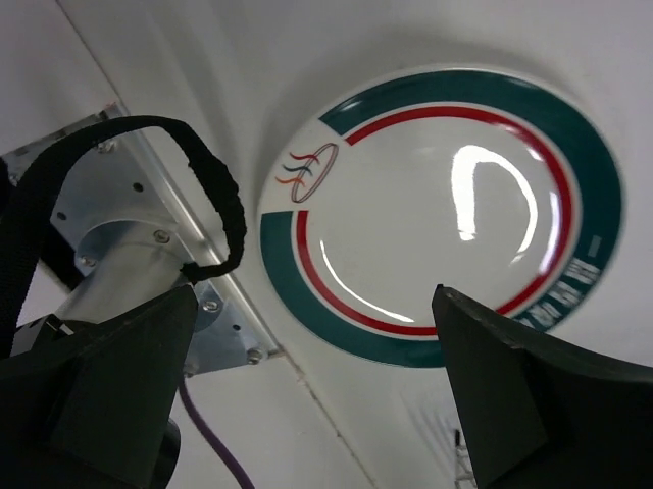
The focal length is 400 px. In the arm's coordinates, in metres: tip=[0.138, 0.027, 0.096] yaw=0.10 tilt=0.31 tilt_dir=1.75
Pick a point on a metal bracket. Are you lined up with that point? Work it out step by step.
Metal bracket: pixel (122, 204)
Spot straight below the gripper: (321, 192)
Offset right in the image ≈ -0.113 m
Offset up in the image ≈ -0.005 m
Image right, in the arm's axes = (cos(yaw), sin(yaw)) = (cos(0.10), sin(0.10)) = (0.995, 0.100)
Image up, in the arm's axes = (-sin(yaw), cos(yaw)) = (-0.100, 0.995)
Move = offset right × image right + offset up × image up = -0.113 × (0.995, 0.100) + (-0.005) × (-0.100, 0.995) = (-0.112, -0.016) m
Target = tip + move = (0.138, 0.027) + (-0.112, -0.016) = (0.026, 0.011) m
Distance to move = √((-0.112)² + (-0.016)²) = 0.113 m
Lined up (within 0.02 m)? 0.113 ≥ 0.02, so no
